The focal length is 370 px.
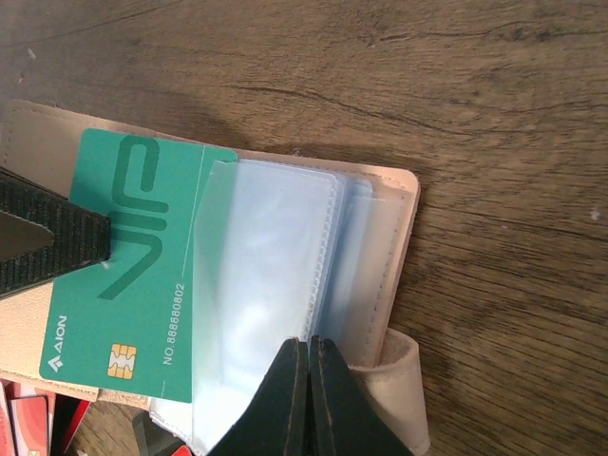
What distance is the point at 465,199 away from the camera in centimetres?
9.0

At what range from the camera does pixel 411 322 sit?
0.311 feet

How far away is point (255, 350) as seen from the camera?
4.17 inches

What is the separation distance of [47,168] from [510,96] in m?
0.144

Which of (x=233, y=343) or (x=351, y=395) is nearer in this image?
(x=351, y=395)

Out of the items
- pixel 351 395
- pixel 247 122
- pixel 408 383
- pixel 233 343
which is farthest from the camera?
pixel 247 122

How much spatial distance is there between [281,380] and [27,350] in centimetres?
11.3

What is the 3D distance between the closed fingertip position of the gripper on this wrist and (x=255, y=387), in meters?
0.021

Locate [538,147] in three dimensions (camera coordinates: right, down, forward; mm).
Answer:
(53, -18, 83)

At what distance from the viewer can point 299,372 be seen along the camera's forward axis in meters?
0.076

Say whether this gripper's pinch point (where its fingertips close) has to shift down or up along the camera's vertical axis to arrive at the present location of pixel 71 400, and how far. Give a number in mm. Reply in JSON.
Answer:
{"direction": "down", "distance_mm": 47}

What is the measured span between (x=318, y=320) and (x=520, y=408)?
0.161 feet

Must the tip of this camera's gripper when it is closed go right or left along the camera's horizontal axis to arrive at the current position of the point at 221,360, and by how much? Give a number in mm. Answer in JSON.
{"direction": "left", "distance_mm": 26}

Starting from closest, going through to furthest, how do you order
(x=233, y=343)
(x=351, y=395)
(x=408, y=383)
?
(x=351, y=395), (x=408, y=383), (x=233, y=343)

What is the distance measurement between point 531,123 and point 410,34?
4.1cm

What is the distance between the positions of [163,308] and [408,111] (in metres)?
0.096

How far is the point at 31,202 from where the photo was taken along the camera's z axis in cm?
11.2

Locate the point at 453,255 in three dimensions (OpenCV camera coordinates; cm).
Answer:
(3.7, 0.7, 9.1)

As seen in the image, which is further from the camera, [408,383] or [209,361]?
[209,361]

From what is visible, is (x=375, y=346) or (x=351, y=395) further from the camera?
(x=375, y=346)

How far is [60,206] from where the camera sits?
0.374ft

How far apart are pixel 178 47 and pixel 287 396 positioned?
152 millimetres

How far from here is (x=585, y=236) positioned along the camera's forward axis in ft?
0.252

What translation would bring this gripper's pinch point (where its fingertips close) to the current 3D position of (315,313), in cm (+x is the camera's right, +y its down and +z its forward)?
(0.2, -1.2, 0.2)

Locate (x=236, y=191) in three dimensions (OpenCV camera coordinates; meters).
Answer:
(-0.020, -0.011, 0.113)

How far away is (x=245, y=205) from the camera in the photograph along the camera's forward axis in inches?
4.34

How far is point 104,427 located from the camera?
0.162 metres
